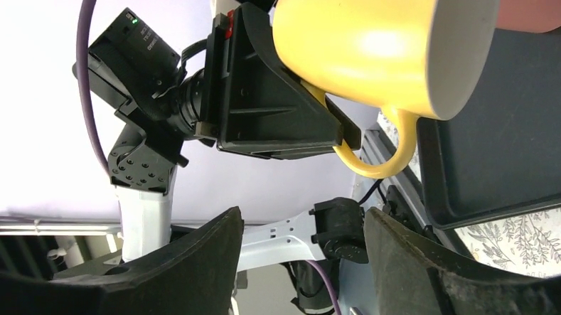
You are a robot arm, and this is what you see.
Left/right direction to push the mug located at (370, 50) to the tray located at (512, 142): right.
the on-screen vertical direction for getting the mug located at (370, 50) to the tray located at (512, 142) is down
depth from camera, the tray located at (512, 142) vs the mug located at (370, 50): farther
